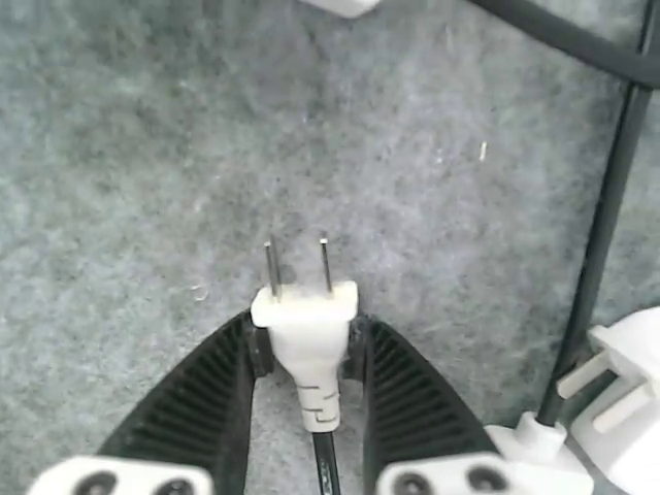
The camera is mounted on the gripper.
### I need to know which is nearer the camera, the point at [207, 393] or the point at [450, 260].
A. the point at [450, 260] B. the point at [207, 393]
B.

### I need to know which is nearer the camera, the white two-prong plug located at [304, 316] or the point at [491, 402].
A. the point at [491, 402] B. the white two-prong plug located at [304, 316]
B.

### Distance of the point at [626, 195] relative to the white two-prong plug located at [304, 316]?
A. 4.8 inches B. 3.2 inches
B.

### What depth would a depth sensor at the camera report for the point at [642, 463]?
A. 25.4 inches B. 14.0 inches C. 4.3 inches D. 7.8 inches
C.

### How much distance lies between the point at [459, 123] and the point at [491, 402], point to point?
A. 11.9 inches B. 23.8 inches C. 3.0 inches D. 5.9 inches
C.

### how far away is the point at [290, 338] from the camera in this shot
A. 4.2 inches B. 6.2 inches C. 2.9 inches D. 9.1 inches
A.

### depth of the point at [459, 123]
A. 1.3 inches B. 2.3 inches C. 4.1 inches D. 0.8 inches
C.

